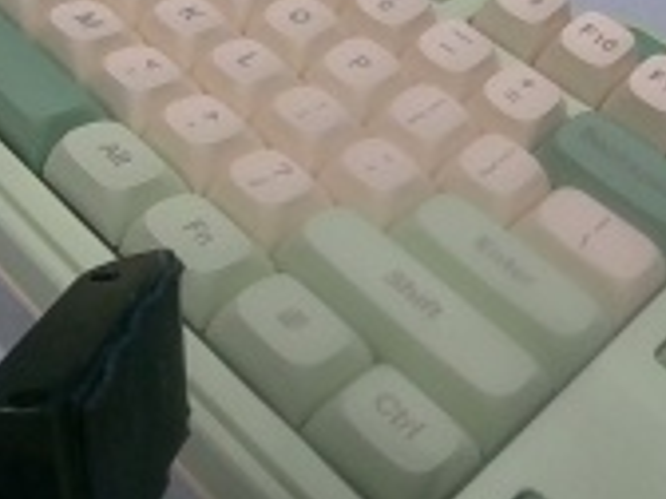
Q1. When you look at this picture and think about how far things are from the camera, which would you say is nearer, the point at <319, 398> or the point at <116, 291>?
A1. Looks like the point at <116, 291>.

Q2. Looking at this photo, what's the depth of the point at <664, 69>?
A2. Its depth is about 18.5 cm.

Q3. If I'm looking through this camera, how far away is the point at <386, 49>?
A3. Close to 19.0 cm.

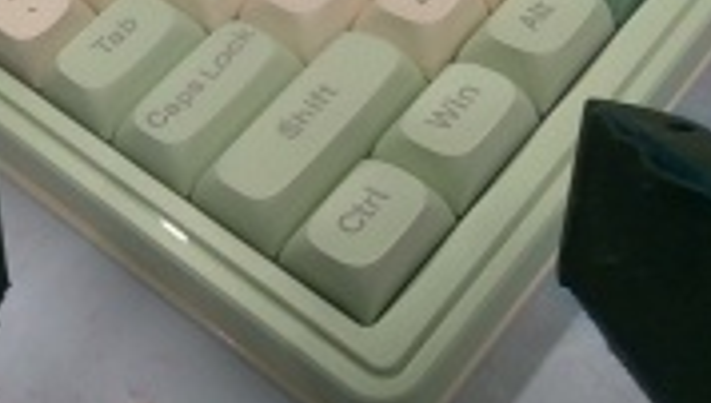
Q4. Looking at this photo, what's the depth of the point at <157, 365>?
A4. Its depth is about 15.1 cm.

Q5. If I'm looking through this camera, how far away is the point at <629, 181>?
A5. Close to 9.6 cm.

